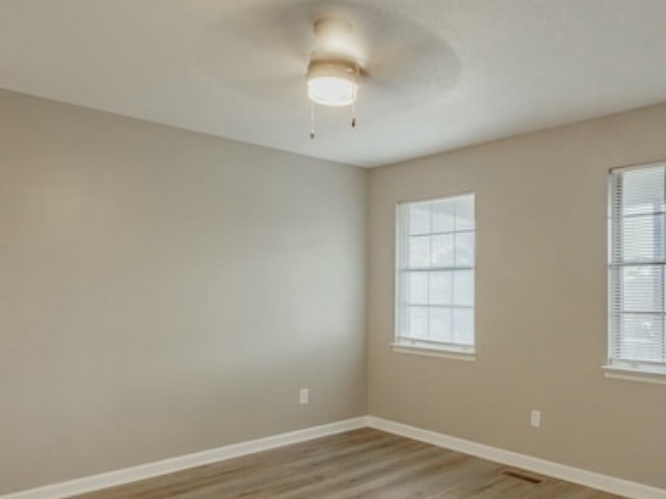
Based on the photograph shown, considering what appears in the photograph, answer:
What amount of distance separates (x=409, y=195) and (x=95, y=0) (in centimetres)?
307

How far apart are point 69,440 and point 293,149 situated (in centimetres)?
273

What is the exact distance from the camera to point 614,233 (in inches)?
138

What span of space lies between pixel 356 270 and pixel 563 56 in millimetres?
2993

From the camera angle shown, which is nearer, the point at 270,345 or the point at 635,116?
the point at 635,116

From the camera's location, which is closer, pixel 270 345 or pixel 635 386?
pixel 635 386

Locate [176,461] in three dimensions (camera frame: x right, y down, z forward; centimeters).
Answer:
(-113, 157, 410)

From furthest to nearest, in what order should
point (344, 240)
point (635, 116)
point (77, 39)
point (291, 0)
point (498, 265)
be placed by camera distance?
1. point (344, 240)
2. point (498, 265)
3. point (635, 116)
4. point (77, 39)
5. point (291, 0)

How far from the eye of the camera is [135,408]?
157 inches

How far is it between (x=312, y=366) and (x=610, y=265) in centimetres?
267

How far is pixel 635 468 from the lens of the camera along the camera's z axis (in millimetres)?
3227

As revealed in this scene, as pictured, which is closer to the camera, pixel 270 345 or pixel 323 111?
pixel 323 111

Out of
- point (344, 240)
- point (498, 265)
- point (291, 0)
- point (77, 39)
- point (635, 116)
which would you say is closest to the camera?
point (291, 0)

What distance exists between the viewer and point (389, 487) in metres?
3.58

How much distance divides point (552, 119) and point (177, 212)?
9.16ft

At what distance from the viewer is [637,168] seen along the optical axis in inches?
134

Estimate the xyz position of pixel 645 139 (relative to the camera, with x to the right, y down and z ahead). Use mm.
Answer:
(2023, -715, 3346)

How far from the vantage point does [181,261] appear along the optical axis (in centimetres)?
425

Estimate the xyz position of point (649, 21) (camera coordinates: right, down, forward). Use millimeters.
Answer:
(1408, -1012, 2332)

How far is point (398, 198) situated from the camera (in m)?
5.11

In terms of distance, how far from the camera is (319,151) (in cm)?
482

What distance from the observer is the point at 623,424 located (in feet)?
10.9

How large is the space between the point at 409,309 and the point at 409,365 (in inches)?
20.6
